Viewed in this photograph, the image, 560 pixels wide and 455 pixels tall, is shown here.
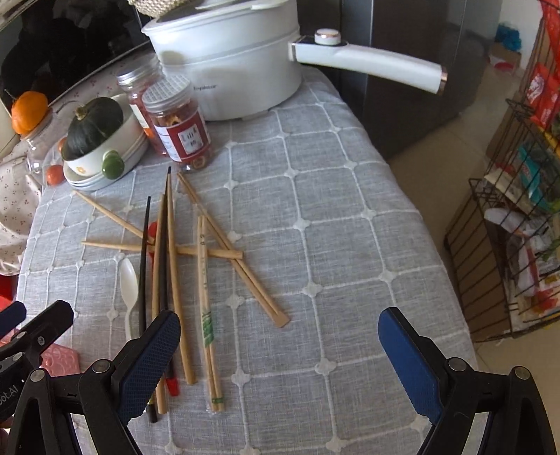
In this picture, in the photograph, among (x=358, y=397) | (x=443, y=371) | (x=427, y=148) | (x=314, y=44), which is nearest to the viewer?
(x=443, y=371)

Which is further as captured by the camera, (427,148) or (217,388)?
(427,148)

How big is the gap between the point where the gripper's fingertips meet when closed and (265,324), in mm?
105

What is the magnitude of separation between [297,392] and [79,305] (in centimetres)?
27.7

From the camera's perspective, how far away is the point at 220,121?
14.63 inches

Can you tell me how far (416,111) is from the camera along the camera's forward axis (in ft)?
1.996

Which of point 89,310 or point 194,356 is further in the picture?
point 89,310

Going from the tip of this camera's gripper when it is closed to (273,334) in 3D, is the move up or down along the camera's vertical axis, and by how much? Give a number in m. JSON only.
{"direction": "down", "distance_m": 0.052}

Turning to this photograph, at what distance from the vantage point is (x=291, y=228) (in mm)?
270

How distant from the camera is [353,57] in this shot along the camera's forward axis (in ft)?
0.886

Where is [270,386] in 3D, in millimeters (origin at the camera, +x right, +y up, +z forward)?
(-10, -130, 194)

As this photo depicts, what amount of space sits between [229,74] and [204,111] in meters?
0.076

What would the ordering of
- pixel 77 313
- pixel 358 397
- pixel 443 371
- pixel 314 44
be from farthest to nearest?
pixel 314 44, pixel 77 313, pixel 358 397, pixel 443 371

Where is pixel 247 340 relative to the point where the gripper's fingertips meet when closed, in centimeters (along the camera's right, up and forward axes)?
(-3.1, -5.8, 8.8)

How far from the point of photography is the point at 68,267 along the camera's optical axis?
268 millimetres

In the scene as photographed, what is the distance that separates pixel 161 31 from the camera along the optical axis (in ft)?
0.727

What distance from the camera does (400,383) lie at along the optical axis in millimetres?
181

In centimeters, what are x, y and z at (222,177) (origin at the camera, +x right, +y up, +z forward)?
(-7.4, 7.4, 31.5)

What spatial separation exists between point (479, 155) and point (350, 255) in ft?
3.154

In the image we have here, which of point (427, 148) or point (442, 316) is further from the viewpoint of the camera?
point (427, 148)

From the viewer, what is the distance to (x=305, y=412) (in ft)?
0.591

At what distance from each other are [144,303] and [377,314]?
0.229 m

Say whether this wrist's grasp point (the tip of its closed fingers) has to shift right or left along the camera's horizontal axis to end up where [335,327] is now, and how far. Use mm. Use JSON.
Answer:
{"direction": "right", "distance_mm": 48}

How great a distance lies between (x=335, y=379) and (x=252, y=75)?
14.45 inches

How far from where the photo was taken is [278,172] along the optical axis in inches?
12.19

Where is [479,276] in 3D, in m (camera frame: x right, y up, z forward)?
(0.386, -0.079, 0.387)

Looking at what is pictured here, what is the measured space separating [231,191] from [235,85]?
15.1 cm
